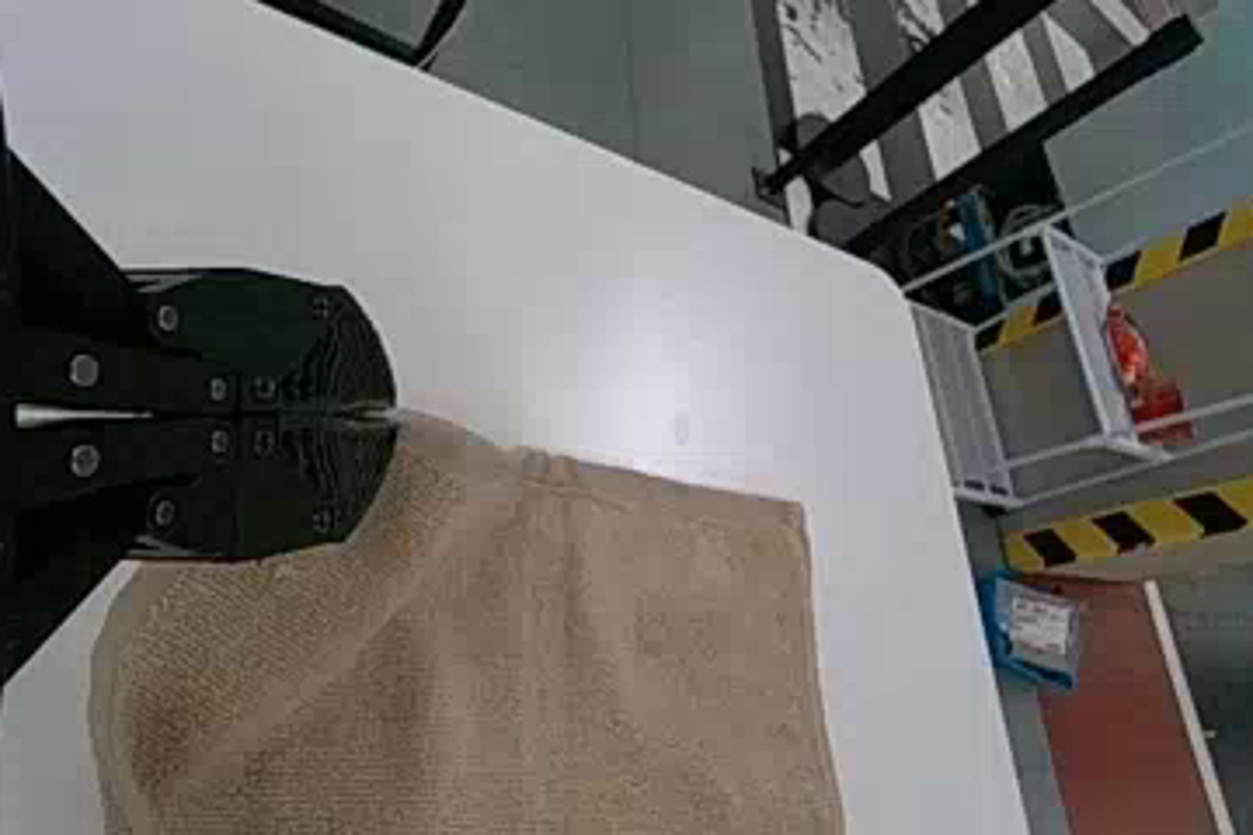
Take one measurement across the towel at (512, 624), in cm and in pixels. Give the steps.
True span ≈ 29.9 cm
Edge pixels: (109, 624), (812, 624)
Span in pixels = 812 − 109 = 703 px
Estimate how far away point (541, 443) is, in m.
0.337
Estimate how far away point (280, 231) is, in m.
0.299
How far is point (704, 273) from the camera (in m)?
0.446
